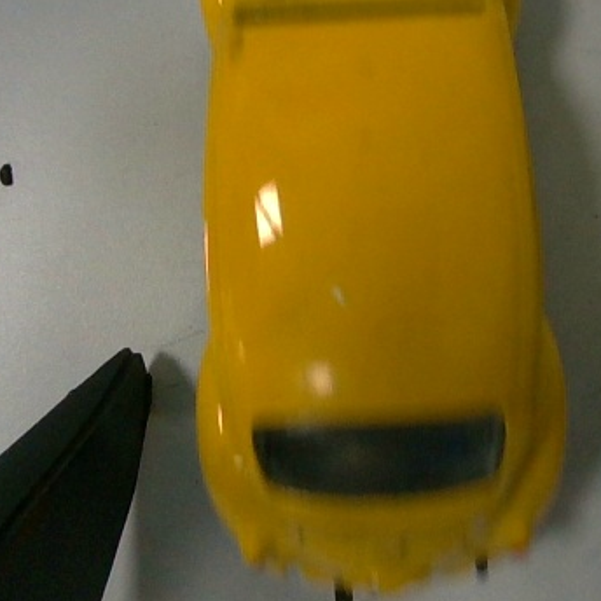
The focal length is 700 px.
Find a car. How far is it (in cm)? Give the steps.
Pixel: (374, 247)
Opposite edges: (205, 235), (536, 209)
Span in pixels = sqrt((536 - 205)^2 + (235 - 209)^2) = 332 px
True span: about 3.8 cm
Depth = focal length * true span / span in pixels = 700 * 3.8 / 332 = 8.0 cm
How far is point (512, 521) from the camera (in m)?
0.081
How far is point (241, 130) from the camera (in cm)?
8.0
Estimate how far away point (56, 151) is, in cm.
10.9
